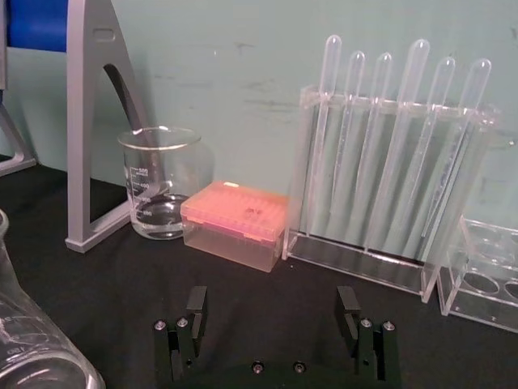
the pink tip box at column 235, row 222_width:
12 cm
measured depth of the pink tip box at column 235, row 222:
34 cm
